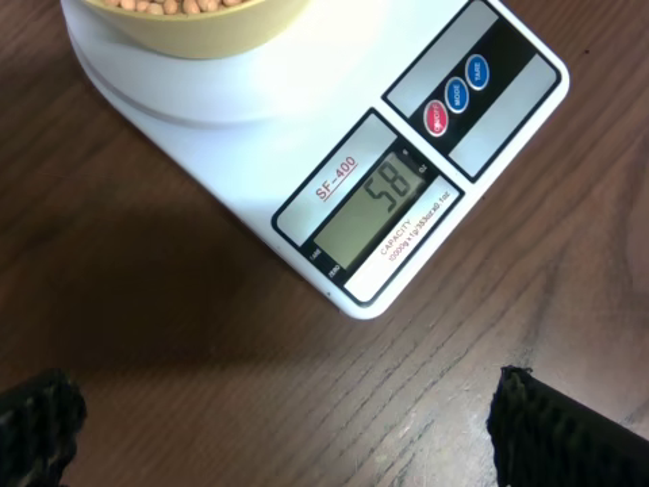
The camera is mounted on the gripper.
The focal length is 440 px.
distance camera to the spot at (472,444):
19.3 centimeters
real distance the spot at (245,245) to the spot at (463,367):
11.1 centimeters
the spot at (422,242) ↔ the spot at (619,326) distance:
9.9 centimeters
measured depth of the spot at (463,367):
19.8 centimeters
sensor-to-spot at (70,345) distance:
18.7 centimeters
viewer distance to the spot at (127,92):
17.5 centimeters
